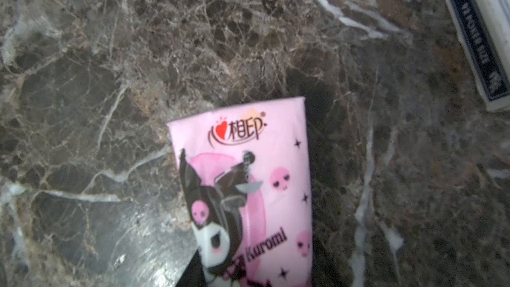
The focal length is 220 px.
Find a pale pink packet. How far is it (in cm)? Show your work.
Location: (240, 146)
Opposite edges: (188, 210), (310, 201)
Span in the image = sqrt((310 - 188)**2 + (210 - 201)**2) = 122 px
Physical span ~ 4.1 cm
Depth = focal length * physical span / span in the image = 220 * 4.1 / 122 = 7.4 cm
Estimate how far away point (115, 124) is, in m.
0.12
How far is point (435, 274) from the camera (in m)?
0.09
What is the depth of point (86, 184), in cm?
11.6
